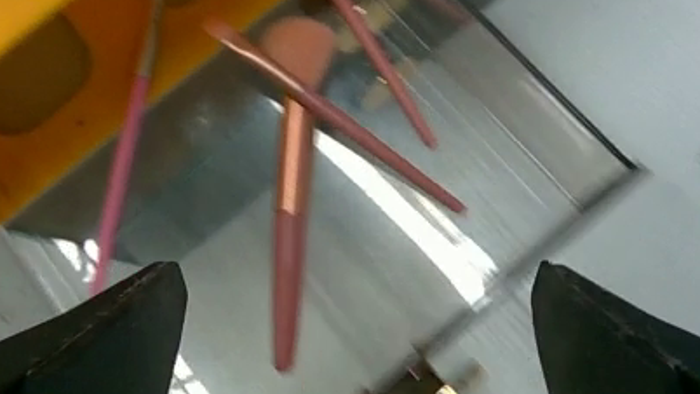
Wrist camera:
Right or left: which way to slide the gripper toward the slim pink brush at (138,100)? Left.
Would a 0.15 m advance of the TCP along its approach vector fall short of the slim pink brush at (138,100)? No.
